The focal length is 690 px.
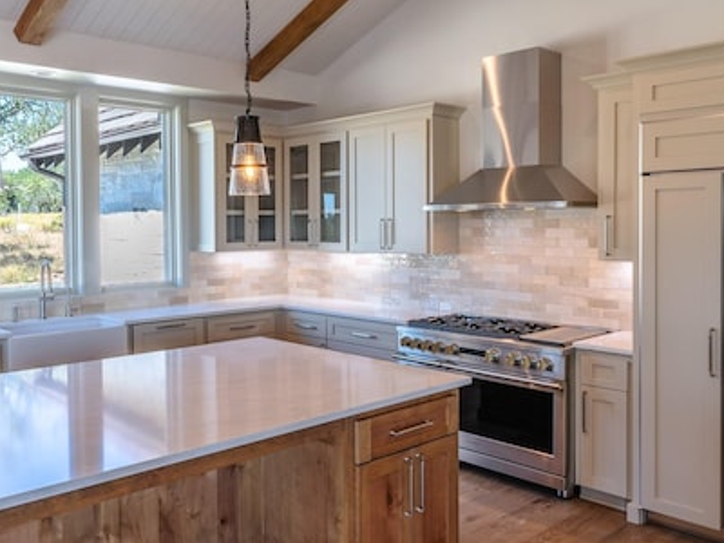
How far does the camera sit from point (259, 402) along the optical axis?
7.95ft

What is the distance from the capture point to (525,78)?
174 inches

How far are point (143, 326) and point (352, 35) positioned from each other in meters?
2.84

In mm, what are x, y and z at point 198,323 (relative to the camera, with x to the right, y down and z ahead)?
(-1200, 376, 4973)

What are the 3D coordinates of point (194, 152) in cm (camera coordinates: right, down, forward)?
(-138, -97, 553)

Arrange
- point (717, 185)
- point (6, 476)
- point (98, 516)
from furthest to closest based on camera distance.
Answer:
1. point (717, 185)
2. point (98, 516)
3. point (6, 476)

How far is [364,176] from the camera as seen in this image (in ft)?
17.2

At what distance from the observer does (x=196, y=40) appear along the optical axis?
4.97m

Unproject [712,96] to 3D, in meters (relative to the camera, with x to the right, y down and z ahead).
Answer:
(1.59, -0.81, 3.33)

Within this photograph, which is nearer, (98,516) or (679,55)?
(98,516)

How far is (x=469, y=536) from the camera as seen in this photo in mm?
3566

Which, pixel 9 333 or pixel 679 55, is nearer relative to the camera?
pixel 679 55

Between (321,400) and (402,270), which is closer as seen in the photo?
(321,400)

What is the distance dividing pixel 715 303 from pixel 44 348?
12.1 ft

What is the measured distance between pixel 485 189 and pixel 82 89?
295 cm

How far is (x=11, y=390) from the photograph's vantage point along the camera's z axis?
8.20 feet

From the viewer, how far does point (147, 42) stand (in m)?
4.77

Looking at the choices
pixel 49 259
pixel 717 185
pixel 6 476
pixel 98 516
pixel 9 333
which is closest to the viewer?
pixel 6 476

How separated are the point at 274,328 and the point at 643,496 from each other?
283cm

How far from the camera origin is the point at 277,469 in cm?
278

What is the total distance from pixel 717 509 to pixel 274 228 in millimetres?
3652

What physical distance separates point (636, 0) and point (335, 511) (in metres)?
3.44

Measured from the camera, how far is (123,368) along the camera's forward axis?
9.52 feet
